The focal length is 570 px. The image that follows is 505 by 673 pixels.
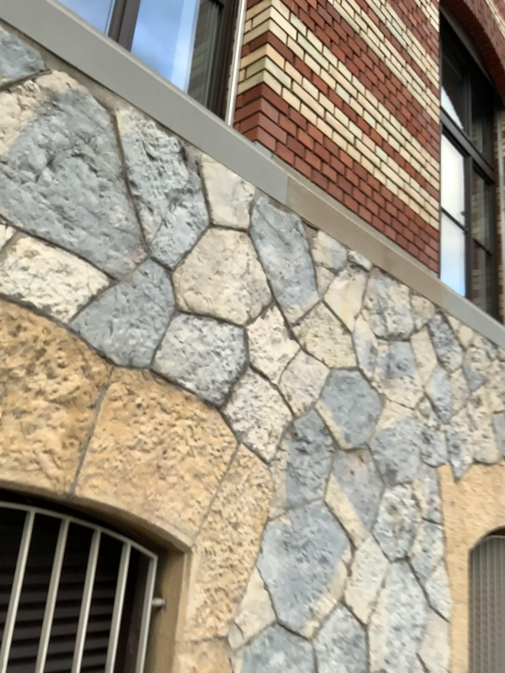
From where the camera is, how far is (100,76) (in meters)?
1.71

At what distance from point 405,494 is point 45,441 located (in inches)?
72.3

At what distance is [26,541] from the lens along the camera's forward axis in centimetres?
155

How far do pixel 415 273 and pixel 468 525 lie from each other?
1511mm

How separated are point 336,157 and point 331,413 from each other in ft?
4.35

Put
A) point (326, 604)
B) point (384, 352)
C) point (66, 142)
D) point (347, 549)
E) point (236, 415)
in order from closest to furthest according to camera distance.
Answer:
1. point (66, 142)
2. point (236, 415)
3. point (326, 604)
4. point (347, 549)
5. point (384, 352)

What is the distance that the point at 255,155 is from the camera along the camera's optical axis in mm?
2215

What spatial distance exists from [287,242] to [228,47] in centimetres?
104

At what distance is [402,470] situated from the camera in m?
2.71

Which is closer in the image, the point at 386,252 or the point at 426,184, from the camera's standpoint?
the point at 386,252

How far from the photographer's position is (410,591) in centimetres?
263

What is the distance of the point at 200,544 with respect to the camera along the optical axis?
1763 millimetres

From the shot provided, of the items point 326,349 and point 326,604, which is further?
point 326,349

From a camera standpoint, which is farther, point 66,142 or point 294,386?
point 294,386

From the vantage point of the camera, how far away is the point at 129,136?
5.78 feet

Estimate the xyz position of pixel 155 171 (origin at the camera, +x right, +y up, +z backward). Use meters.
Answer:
(-0.31, 0.51, -1.82)

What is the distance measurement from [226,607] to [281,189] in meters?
1.56

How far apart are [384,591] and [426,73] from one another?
3293mm

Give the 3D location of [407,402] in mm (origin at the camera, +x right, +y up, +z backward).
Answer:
(785, -367, -2844)

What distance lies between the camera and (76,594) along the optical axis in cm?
172

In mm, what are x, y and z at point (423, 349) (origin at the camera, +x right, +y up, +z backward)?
(926, -109, -3045)

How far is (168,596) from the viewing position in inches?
67.7

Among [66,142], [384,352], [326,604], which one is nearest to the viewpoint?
[66,142]
